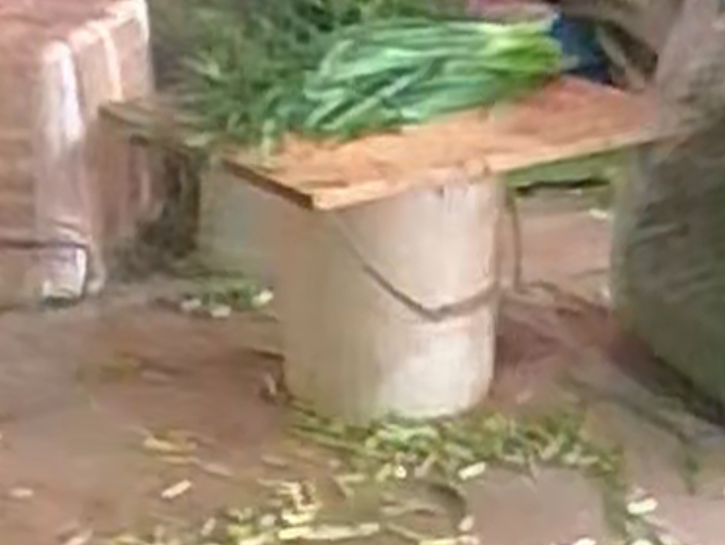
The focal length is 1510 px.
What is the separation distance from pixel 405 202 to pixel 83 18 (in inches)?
30.87

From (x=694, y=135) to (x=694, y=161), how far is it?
4.9 cm

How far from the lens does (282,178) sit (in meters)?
1.408

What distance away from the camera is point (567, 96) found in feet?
4.983

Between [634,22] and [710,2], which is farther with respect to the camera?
[634,22]

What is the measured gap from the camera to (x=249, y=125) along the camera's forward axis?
141.7cm

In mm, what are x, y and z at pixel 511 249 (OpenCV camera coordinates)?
(169, -27, 1713)

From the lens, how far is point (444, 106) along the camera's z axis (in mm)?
1600

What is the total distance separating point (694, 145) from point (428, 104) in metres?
0.295

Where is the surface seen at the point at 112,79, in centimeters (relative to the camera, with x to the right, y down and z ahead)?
(-37.2, -28.8, 226.8)

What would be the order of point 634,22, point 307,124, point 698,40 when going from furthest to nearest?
point 634,22 > point 698,40 > point 307,124

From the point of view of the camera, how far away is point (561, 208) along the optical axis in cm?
228.1

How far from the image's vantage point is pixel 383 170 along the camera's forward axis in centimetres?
139.7

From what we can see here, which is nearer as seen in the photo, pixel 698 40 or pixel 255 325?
pixel 698 40

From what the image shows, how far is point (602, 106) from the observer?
148.2cm

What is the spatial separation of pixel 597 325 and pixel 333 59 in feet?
1.741

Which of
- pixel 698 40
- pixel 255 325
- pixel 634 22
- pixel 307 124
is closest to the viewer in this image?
pixel 307 124

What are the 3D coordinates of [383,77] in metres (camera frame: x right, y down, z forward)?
(0.021, -0.192, 1.488)

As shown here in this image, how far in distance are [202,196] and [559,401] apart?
51.4cm

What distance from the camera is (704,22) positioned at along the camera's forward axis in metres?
1.612

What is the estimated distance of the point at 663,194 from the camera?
1716 millimetres

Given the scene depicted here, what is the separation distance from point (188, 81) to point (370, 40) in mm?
205

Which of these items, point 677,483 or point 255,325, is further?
point 255,325
